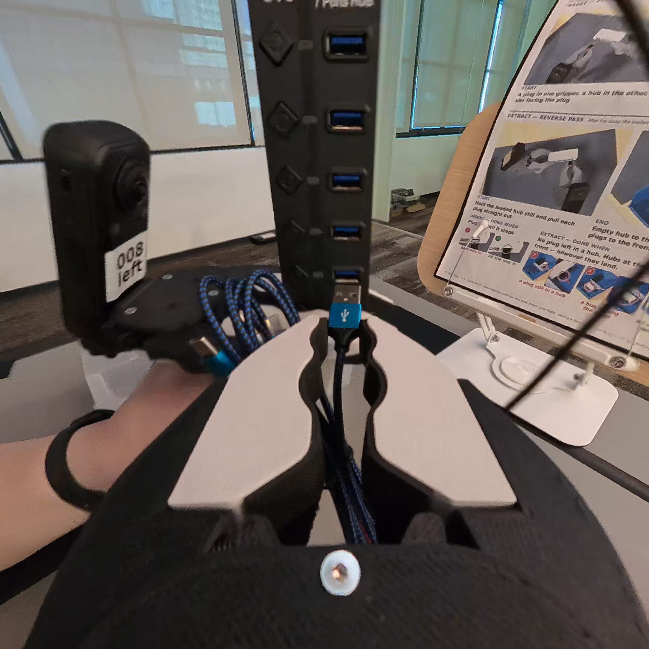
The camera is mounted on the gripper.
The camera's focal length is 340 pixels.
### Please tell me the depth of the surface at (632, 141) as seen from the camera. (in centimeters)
30.7

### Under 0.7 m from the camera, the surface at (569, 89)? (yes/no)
yes

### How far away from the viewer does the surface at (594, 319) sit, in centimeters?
31.3

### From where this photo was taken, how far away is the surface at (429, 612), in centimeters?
4.3

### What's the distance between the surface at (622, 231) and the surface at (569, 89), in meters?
0.161

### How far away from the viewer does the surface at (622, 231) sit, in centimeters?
31.2

